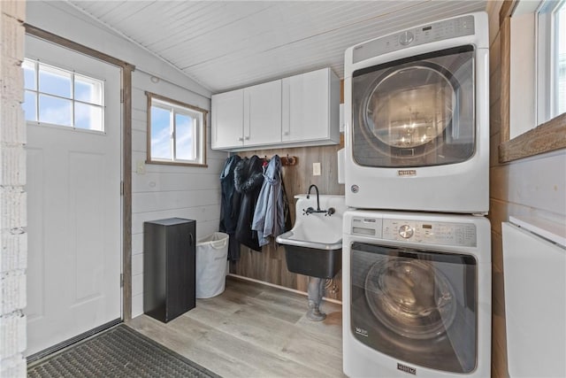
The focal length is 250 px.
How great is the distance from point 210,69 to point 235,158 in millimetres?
918

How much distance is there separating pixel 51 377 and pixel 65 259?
691 mm

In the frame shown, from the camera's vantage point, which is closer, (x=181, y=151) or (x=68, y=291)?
(x=68, y=291)

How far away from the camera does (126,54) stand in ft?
6.75

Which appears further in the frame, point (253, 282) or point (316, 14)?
point (253, 282)

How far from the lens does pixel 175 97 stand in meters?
2.46

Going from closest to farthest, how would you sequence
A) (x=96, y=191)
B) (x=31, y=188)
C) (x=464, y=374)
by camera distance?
(x=464, y=374) < (x=31, y=188) < (x=96, y=191)

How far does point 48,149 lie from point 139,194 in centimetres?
67

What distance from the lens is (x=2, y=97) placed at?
19.7 inches

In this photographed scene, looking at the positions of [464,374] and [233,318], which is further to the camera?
[233,318]

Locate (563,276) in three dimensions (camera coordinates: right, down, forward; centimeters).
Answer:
(58, 18, 52)

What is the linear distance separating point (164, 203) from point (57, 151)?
2.85 ft

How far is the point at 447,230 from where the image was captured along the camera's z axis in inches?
43.5

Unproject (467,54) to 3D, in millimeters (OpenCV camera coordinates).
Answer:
(816, -595, 1112)

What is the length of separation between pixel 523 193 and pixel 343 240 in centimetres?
75

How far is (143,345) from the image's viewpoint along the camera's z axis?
175 cm

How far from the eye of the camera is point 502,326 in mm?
1052

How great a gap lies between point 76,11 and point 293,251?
2.30m

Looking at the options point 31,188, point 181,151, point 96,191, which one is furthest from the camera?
point 181,151

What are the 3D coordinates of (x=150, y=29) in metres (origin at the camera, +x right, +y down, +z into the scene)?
(-1.03, -1.23, 1.95)

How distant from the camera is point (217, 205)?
2.97 meters

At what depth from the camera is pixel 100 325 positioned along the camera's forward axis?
1933mm

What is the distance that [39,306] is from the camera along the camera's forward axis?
1638mm
